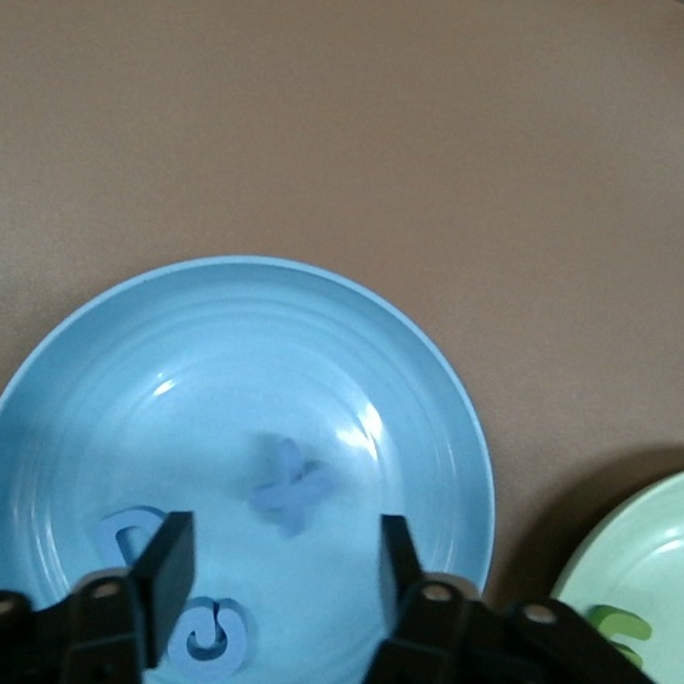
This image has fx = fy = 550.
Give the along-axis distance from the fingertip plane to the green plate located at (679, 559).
About 8.2 centimetres along the axis.
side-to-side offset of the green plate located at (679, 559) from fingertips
I'd say 17.3 centimetres to the right.
